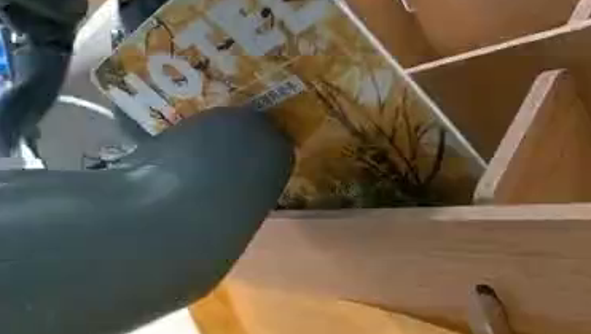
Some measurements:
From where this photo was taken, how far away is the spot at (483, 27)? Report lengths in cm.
The spot at (483, 27) sits about 20.4 cm away.
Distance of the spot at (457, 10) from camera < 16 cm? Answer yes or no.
no
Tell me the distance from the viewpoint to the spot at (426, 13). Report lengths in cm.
Maybe 21.7 cm.
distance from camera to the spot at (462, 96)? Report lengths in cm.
12.3 cm, roughly.
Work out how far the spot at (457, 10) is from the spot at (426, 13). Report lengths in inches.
Best guess: 0.5 in.
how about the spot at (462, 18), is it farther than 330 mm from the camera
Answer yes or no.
no
